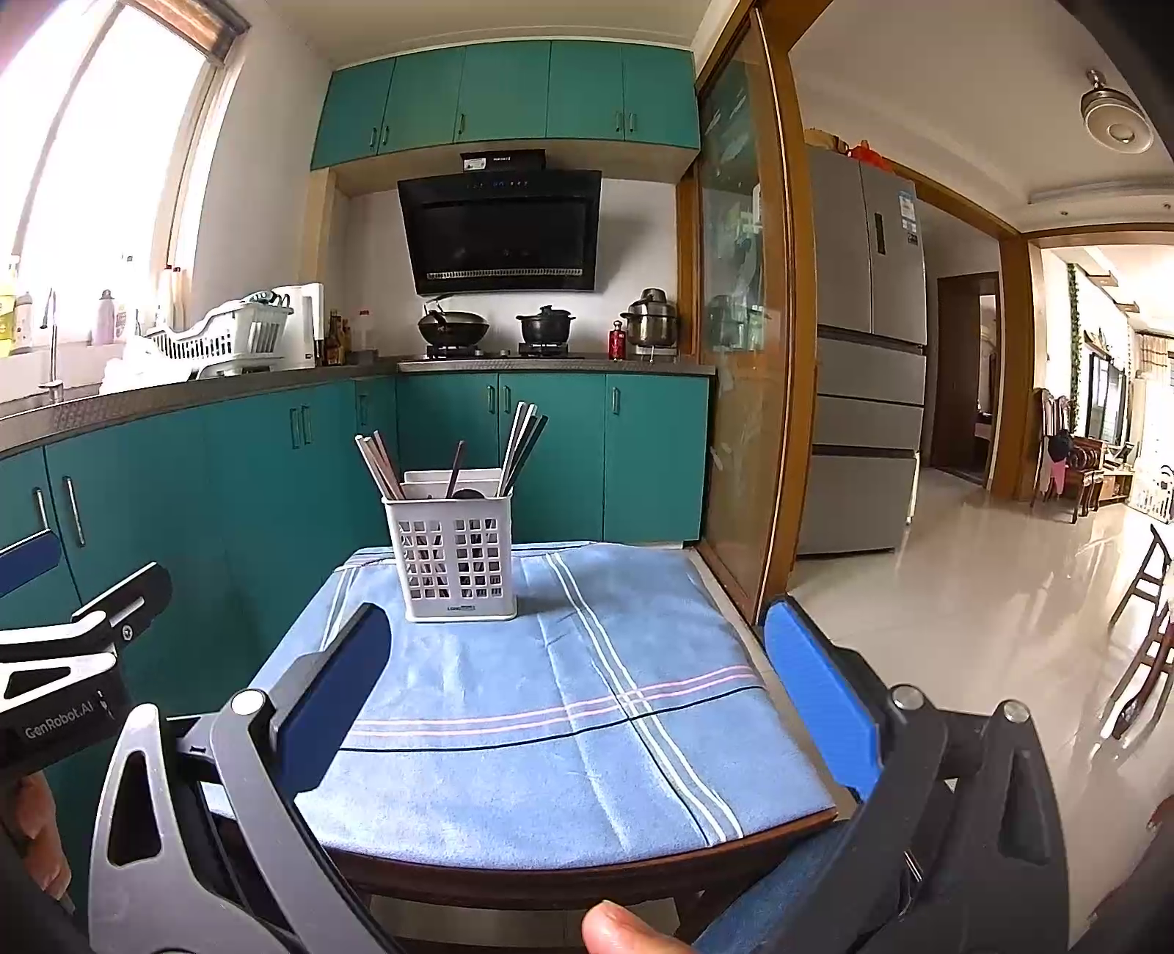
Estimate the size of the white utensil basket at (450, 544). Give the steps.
Physical size: about 18.1 cm
Opposite edges: (444, 471), (454, 620)
Apparent size = sqrt((454 - 444)^2 + (620 - 471)^2) = 149 px
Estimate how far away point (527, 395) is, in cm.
173.5
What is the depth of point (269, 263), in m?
1.380
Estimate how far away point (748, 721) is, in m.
0.344
